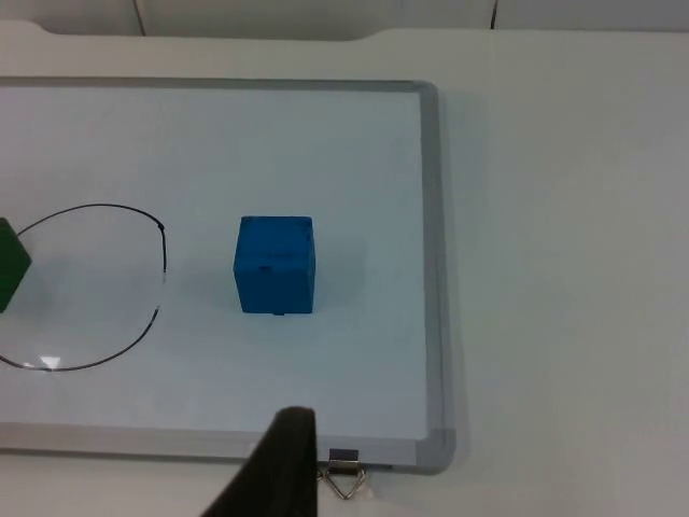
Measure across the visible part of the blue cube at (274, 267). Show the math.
True span ≈ 6.8 cm
Edge pixels: (274, 313), (275, 217)
Span in the image = sqrt((275 - 274)^2 + (313 - 217)^2) = 96 px
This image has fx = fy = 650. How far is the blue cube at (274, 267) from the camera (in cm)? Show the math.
Depth = focal length * true span / span in the image = 650 * 6.8 / 96 = 46.0 cm
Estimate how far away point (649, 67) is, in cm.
64.9
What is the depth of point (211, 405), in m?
0.42
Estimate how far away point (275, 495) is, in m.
0.09
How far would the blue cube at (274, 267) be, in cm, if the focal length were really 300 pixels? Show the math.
Depth = focal length * true span / span in the image = 300 * 6.8 / 96 = 21.2 cm
